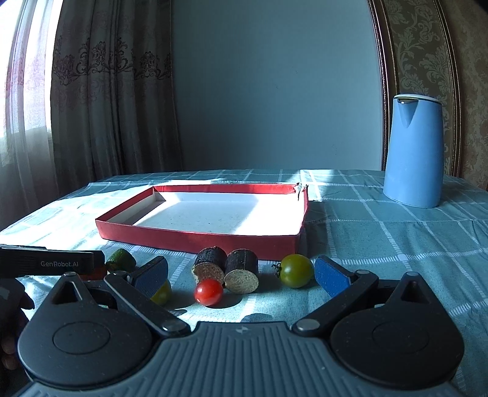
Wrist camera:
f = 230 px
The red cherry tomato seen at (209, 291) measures 2.5 cm across.
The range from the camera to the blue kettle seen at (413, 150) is 35.5 cm.
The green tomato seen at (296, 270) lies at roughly 20.6 cm from the camera.
